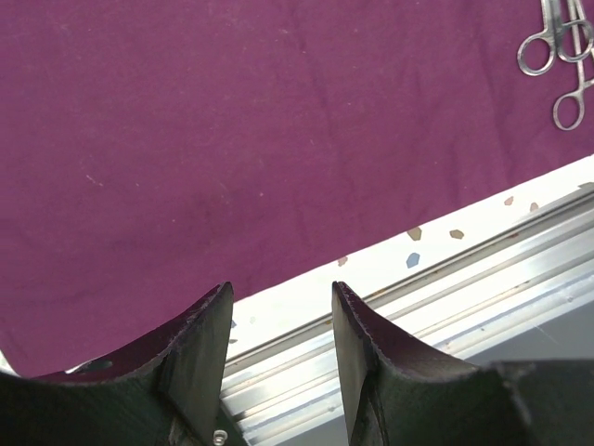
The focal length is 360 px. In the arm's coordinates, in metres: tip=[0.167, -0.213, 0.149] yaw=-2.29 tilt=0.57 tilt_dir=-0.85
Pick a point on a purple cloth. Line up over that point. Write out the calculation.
Purple cloth: at (195, 144)
Spot straight below the gripper: (274, 209)
Error right in the image ≈ -0.057 m
Error up in the image ≈ 0.050 m
Image right, in the arm's axes = (cos(yaw), sin(yaw)) = (cos(-2.29), sin(-2.29)) = (-0.659, -0.752)
Image up, in the arm's axes = (-sin(yaw), cos(yaw)) = (0.752, -0.659)
Move = error right · image right + error up · image up = -0.057 · (-0.659, -0.752) + 0.050 · (0.752, -0.659) = (0.075, 0.010) m
Goal = tip + move = (0.167, -0.213) + (0.075, 0.010) = (0.242, -0.203) m
Length of the move = √(0.075² + 0.010²) = 0.076 m
Lined up to begin with (within 0.02 m)? 0.076 ≥ 0.02, so no
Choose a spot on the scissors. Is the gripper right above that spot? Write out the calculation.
Scissors: at (553, 32)
Spot straight below the gripper: (274, 209)
Error right in the image ≈ 0.206 m
Error up in the image ≈ 0.132 m
Image right, in the arm's axes = (cos(yaw), sin(yaw)) = (cos(-2.29), sin(-2.29)) = (-0.659, -0.752)
Image up, in the arm's axes = (-sin(yaw), cos(yaw)) = (0.752, -0.659)
Move = error right · image right + error up · image up = 0.206 · (-0.659, -0.752) + 0.132 · (0.752, -0.659) = (-0.036, -0.242) m
Goal = tip + move = (0.167, -0.213) + (-0.036, -0.242) = (0.131, -0.455) m
Length of the move = √((-0.036)² + (-0.242)²) = 0.245 m
Lined up (within 0.02 m)? 0.245 ≥ 0.02, so no
